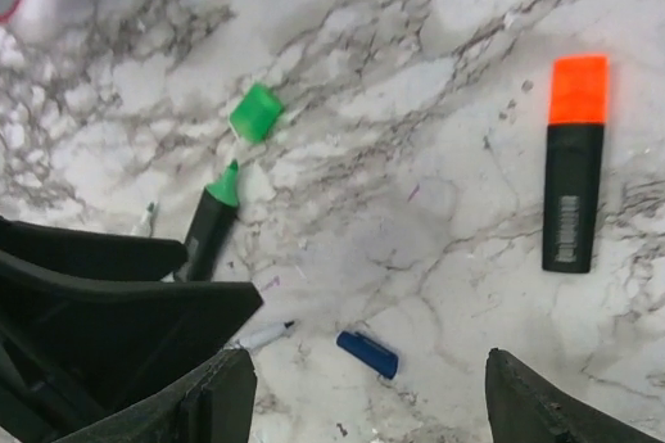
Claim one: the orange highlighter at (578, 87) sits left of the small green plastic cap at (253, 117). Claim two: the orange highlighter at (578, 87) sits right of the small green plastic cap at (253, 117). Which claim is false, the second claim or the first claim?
the first claim

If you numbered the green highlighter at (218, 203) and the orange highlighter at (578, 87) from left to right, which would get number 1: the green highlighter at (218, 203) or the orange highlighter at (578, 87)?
the green highlighter

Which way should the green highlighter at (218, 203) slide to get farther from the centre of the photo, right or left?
left

